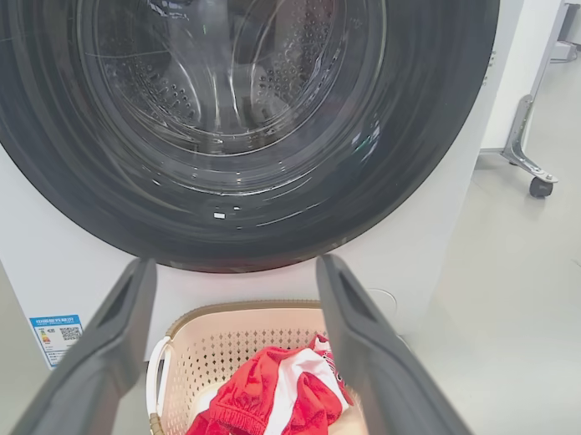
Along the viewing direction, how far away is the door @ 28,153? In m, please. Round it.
Somewhere near 0.37m.
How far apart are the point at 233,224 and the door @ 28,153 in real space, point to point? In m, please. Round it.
That's roughly 0.22m.
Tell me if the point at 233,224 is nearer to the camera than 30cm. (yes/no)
no
